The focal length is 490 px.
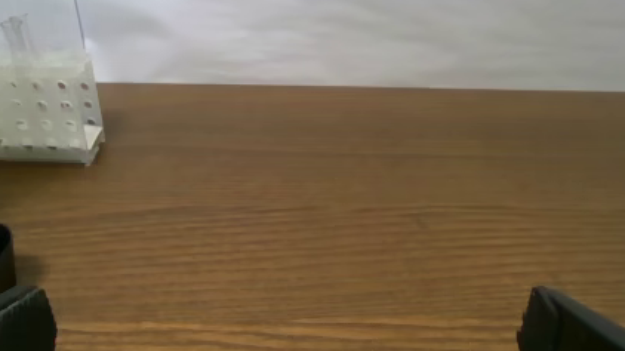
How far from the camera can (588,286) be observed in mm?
364

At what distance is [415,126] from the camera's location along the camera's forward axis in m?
0.562

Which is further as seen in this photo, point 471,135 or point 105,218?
point 471,135

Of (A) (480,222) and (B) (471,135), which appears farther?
(B) (471,135)

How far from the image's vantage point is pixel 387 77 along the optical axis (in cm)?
65.0

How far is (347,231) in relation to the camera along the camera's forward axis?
39.4cm

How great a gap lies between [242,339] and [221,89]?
0.384 m

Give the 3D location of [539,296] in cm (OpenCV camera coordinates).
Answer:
(4.4, 2.3, 9.6)

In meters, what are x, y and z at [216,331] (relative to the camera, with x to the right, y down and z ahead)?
(-0.060, 0.097, 0.302)

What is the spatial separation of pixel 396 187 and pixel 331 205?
0.070 meters

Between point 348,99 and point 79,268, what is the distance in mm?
381

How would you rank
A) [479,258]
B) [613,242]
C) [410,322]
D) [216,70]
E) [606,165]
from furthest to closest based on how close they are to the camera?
[216,70] > [606,165] > [613,242] > [479,258] > [410,322]

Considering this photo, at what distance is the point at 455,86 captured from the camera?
0.667 meters

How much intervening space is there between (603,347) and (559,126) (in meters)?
0.572

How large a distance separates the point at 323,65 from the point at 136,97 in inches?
9.40

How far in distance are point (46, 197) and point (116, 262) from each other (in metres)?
0.113

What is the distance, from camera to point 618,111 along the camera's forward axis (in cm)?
63.7

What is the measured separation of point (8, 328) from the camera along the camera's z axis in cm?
8.3

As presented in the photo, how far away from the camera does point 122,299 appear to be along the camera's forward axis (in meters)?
0.316

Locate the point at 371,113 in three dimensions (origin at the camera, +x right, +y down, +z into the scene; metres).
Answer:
(0.069, -0.074, 0.581)

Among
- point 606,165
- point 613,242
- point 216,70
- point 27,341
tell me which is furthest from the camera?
point 216,70

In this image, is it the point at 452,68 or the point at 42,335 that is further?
the point at 452,68

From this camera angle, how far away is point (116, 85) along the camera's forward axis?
0.604 metres
